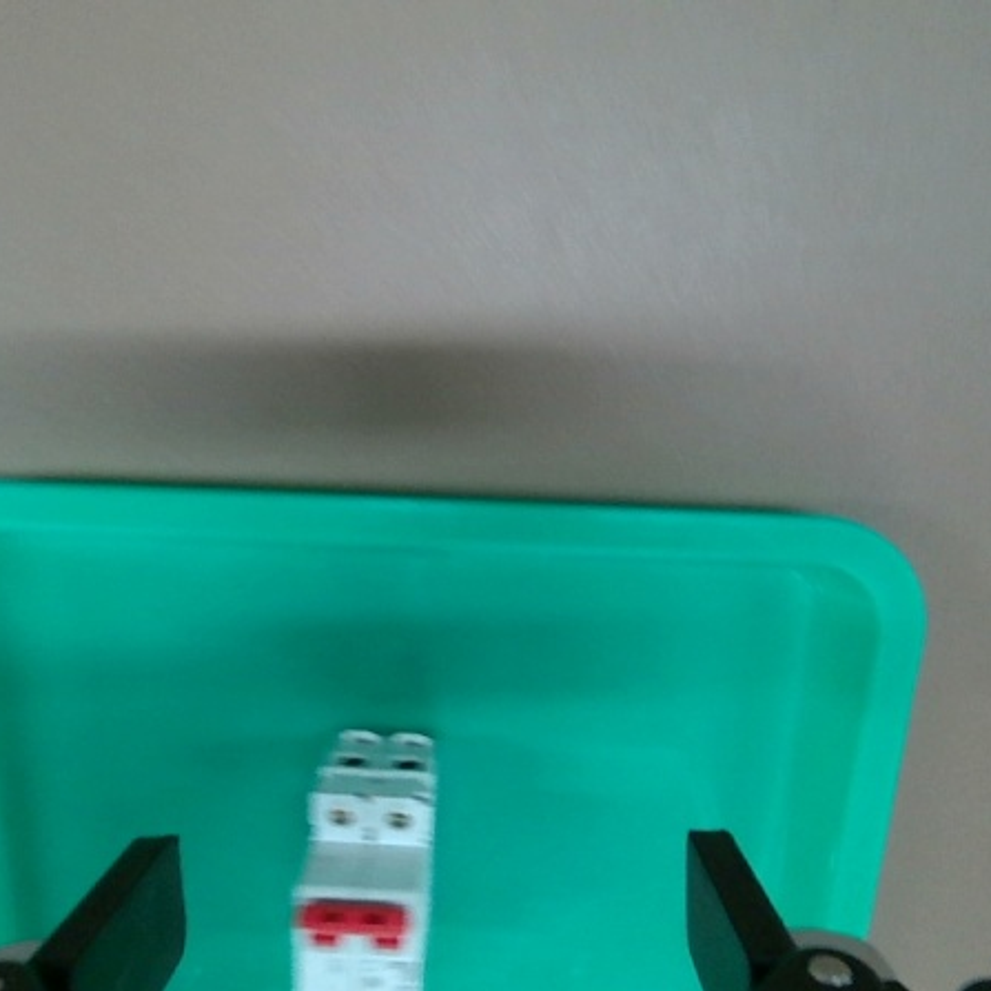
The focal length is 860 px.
Question: I'm trying to aim at the breaker — tell me the sideways and up/down shift. (in mm)
Answer: left 25 and down 50

Question: fingertips—the green tray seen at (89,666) distance? (in mm) Leave out the unit.
Answer: 183

Question: What is the projected distance from the fingertips to the breaker along the approach direction? (in mm) Leave out the unit.
Answer: 76

